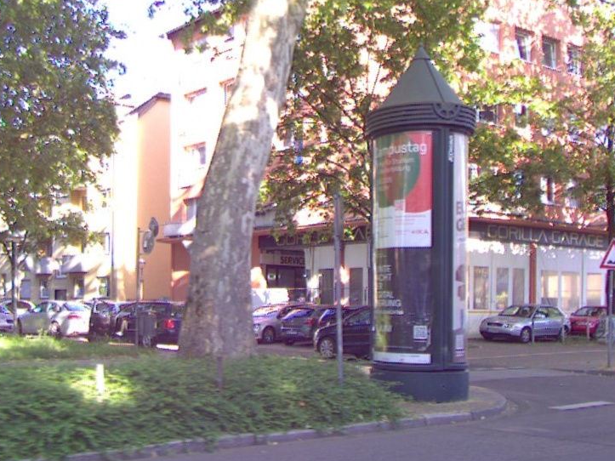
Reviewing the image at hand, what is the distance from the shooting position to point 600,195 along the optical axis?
34.2m

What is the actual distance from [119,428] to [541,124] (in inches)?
1281

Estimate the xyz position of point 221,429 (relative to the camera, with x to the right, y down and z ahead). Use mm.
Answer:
(-981, 2166, 9307)

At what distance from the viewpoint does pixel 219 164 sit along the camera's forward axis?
12.3 metres

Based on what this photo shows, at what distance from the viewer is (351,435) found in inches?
377

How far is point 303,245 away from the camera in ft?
128

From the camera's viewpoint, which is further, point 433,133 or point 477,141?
point 477,141

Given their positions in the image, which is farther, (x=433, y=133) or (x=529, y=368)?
(x=529, y=368)

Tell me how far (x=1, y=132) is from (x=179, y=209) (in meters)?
17.3

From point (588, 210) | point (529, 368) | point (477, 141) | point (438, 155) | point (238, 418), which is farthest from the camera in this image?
point (588, 210)

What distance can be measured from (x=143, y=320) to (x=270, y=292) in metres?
14.8

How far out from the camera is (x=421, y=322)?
13.0 metres

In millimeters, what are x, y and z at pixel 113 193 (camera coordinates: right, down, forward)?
(-11640, -2148, 49381)

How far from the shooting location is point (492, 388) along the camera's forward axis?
14.2 meters

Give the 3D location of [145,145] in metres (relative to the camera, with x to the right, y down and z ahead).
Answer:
(-10.41, -5.29, 53.15)

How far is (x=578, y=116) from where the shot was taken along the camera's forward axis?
33200mm

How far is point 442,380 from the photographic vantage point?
1292 cm

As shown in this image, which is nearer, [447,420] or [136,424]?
[136,424]

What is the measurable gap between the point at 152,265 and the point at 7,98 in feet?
91.2

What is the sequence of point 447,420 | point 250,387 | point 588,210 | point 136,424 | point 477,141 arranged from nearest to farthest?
1. point 136,424
2. point 250,387
3. point 447,420
4. point 477,141
5. point 588,210

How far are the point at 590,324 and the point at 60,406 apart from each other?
29259 mm

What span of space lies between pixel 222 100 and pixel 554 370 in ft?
33.4

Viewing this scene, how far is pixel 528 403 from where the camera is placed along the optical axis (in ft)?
42.5
